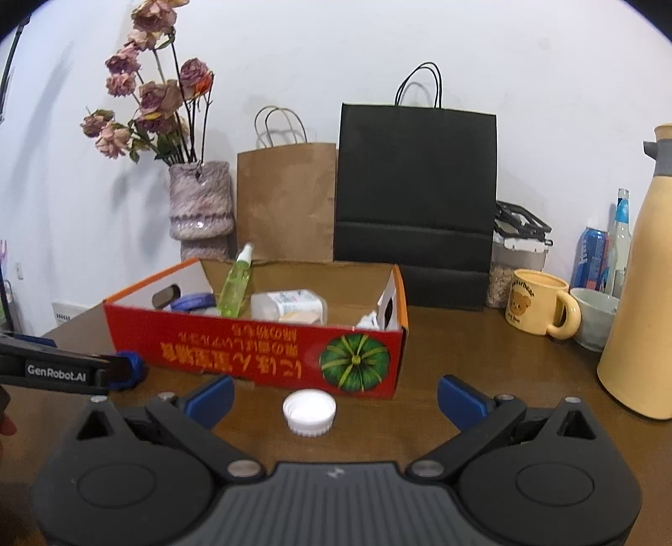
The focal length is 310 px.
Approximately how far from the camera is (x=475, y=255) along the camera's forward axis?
1.499ft

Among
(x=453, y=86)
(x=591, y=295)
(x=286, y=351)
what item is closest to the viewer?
(x=286, y=351)

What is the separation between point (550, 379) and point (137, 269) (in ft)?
3.044

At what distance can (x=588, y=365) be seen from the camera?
30.4 cm

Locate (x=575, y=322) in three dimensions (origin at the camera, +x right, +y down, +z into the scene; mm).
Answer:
(321, 26, 331)

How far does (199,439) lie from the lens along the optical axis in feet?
0.210

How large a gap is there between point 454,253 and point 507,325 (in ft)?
0.459

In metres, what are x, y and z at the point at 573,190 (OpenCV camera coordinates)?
(0.489, -0.236, 0.478)

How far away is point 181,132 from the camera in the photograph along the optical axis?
46.9 centimetres

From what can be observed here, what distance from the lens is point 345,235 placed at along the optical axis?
489 millimetres

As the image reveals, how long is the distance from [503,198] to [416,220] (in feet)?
0.726

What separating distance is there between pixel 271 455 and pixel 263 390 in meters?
0.082

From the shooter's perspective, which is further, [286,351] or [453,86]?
[453,86]

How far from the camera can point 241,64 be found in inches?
20.01

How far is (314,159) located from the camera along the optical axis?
50.9 cm

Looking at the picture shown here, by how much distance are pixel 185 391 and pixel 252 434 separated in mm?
91

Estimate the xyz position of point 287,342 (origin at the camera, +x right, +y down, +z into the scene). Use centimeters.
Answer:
(-4.3, 3.3, 26.0)

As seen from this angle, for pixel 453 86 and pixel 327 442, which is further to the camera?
pixel 453 86

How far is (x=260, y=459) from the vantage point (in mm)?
199

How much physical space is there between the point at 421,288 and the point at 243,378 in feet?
1.045

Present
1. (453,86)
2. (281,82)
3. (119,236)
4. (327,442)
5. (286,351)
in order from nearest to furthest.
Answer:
1. (327,442)
2. (286,351)
3. (453,86)
4. (281,82)
5. (119,236)

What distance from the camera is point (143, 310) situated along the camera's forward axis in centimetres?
27.2
